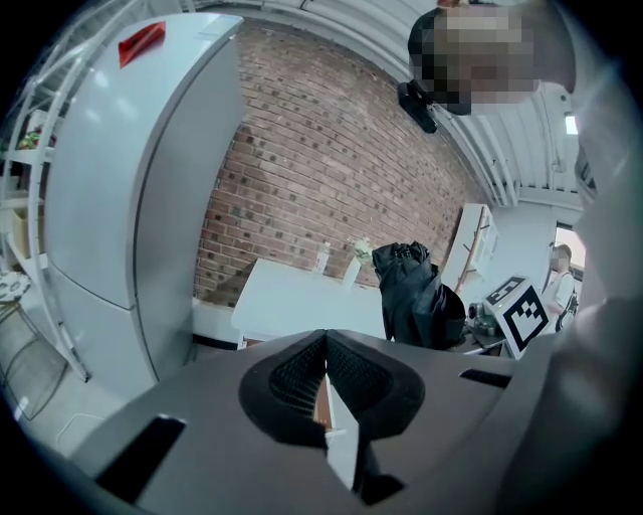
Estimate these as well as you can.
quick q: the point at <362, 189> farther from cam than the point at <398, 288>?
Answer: yep
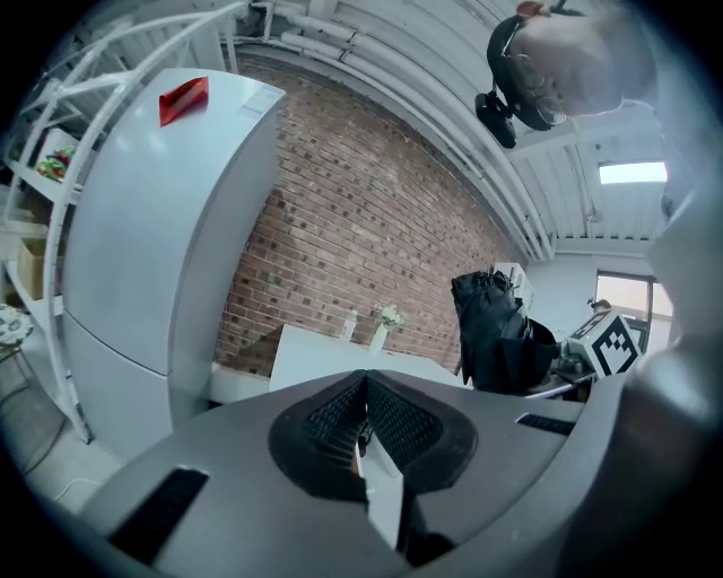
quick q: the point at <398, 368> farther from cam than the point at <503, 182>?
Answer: nope
